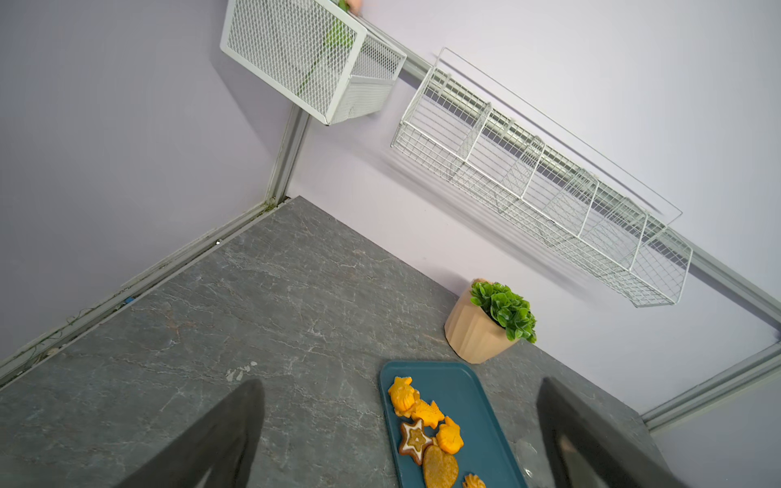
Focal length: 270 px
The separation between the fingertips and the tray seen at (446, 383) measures 17.7 inches.
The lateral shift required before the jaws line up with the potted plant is 7.0 inches to the right.
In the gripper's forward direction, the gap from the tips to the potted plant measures 12.5 inches.
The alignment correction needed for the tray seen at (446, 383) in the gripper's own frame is 3.7 inches to the right and 13.7 inches down.
